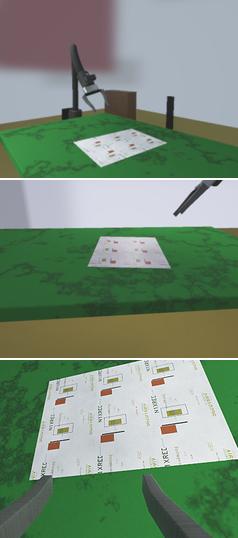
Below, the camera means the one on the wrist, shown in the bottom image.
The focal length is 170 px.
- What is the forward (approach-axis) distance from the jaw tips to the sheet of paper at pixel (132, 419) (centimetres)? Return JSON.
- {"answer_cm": 15.3}
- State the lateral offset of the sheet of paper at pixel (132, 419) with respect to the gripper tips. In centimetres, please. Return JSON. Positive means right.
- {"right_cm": 4.4}
